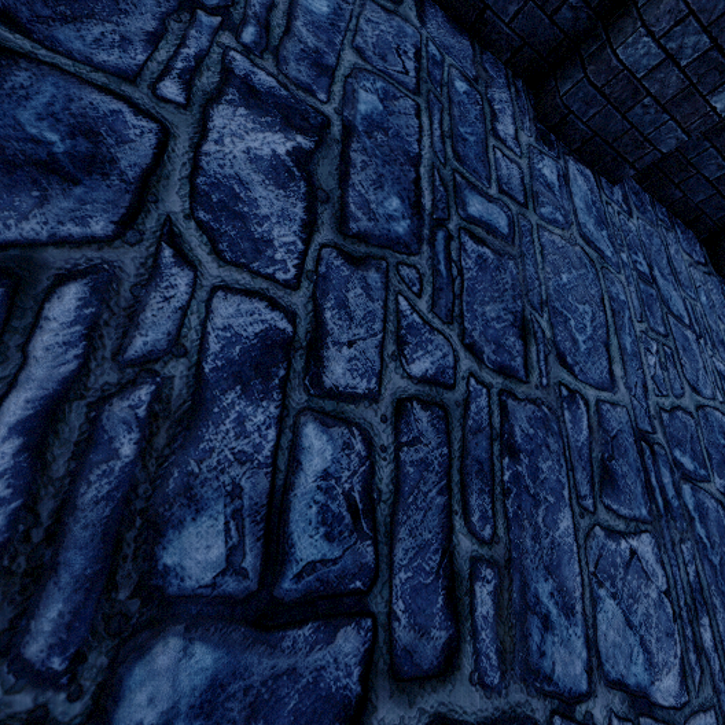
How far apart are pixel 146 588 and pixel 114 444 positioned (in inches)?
12.0

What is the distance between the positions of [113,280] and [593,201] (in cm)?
323

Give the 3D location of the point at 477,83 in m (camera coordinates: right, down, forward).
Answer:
(0.73, -1.77, 2.71)

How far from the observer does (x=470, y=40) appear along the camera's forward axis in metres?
2.89

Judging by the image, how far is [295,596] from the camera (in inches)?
42.7

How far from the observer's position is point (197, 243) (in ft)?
4.10

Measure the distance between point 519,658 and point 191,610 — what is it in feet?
3.40

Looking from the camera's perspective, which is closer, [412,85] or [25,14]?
[25,14]

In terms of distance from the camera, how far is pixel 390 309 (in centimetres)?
160

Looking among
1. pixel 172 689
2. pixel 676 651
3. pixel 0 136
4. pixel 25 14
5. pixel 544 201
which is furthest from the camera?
pixel 544 201

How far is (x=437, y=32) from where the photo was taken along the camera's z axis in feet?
8.66

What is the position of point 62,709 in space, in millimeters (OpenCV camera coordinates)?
(-528, 609, 804)

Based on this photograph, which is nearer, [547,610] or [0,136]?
[0,136]

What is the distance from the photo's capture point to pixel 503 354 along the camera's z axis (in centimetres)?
188

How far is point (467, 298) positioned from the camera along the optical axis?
1.88 metres

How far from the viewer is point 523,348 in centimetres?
199

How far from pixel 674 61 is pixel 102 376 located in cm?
356

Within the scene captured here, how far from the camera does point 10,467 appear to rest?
868mm

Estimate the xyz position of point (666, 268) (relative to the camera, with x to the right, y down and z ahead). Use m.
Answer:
(2.49, -0.77, 3.53)

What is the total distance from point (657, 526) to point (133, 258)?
245 cm

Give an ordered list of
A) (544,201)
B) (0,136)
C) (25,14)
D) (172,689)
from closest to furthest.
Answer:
1. (172,689)
2. (0,136)
3. (25,14)
4. (544,201)

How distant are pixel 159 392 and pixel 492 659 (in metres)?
1.22

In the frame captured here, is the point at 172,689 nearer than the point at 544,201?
Yes
